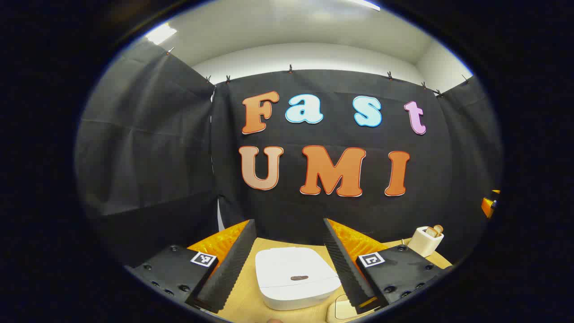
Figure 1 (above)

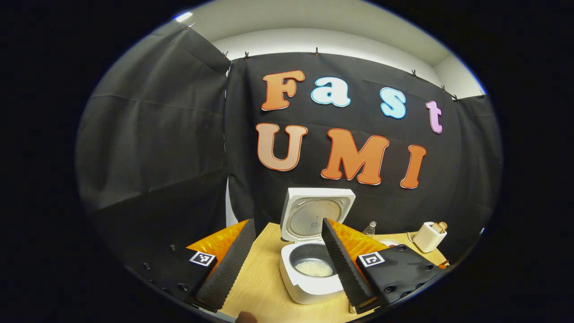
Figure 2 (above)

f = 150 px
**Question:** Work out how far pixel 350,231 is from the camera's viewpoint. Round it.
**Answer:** about 4 inches

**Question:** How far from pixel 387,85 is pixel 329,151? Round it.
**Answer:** about 26 inches

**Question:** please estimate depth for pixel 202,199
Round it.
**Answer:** about 27 inches

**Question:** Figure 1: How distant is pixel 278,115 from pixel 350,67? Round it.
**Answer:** about 31 inches

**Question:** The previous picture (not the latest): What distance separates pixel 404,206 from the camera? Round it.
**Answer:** about 25 inches

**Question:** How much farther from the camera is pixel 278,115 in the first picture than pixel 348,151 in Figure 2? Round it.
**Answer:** 6 inches

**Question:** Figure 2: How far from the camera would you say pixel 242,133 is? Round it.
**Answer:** about 36 inches

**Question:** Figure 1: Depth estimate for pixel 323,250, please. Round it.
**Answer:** about 25 inches

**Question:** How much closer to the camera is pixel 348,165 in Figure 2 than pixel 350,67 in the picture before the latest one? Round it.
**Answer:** 5 inches

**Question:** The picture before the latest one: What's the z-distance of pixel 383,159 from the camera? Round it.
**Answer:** about 27 inches

